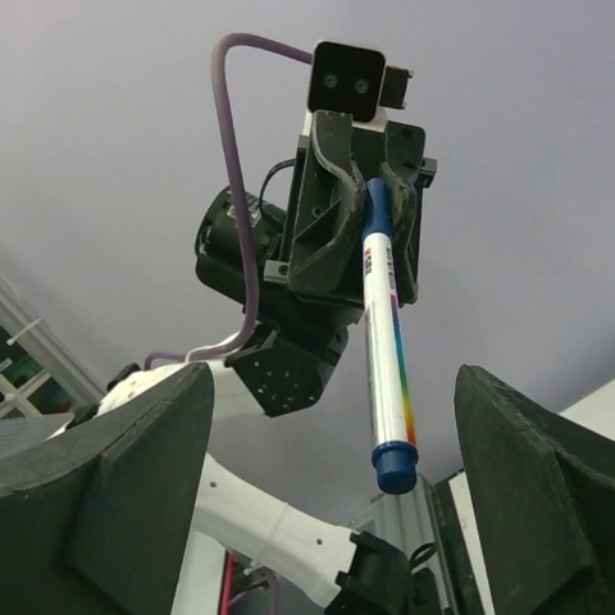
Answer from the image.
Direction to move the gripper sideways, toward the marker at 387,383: right.
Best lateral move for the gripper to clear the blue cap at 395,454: left.
